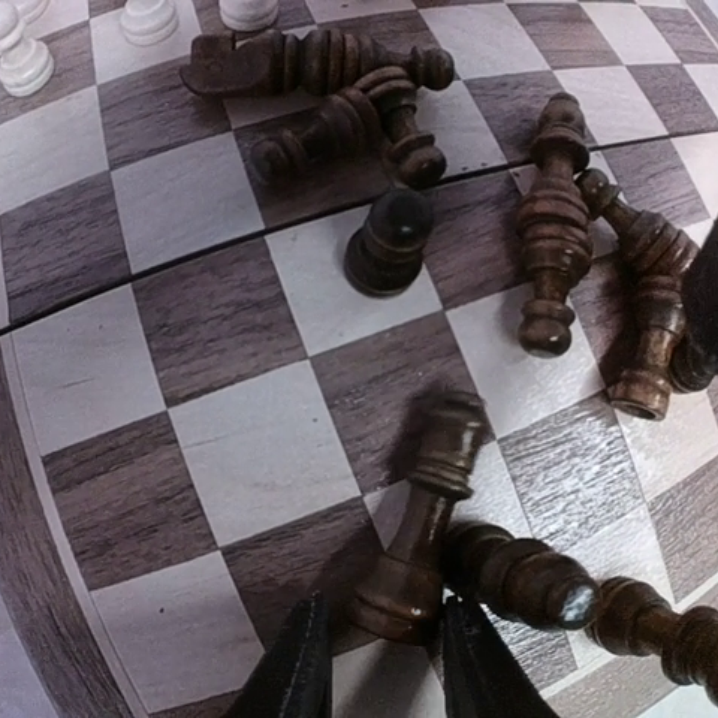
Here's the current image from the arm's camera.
What lateral offset separates the small dark pawn at [552, 213] from the gripper's fingertips? Roughly is fine.
Right 35 mm.
How much farther forward along the gripper's axis is the small dark pawn at [552, 213] than the fingertips? Roughly is fine.
Approx. 45 mm.
how about the small dark pawn at [552, 213], up or down from the gripper axis in the gripper cam?
Up.
